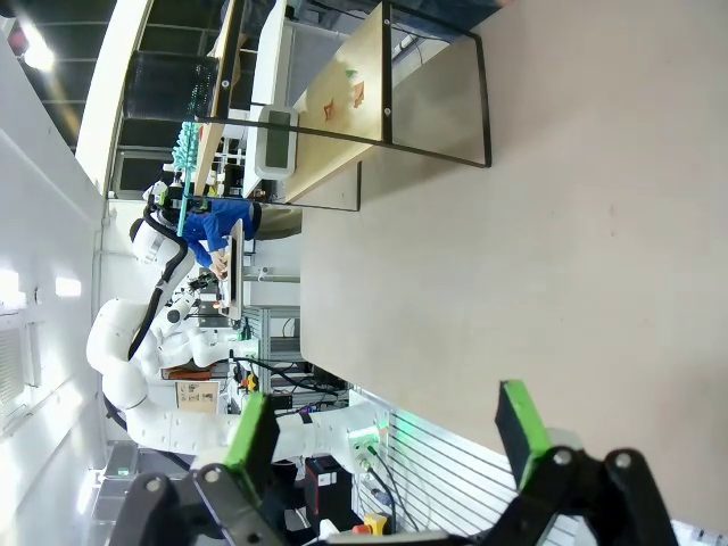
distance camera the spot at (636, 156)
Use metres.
0.308 metres, roughly.
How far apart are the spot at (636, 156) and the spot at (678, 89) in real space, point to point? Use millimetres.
80 millimetres
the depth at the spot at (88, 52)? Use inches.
Close to 144.9 inches.
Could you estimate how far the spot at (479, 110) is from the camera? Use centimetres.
About 51.4 centimetres.
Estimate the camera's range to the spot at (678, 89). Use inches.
Roughly 10.0 inches.
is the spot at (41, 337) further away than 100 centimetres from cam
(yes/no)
yes
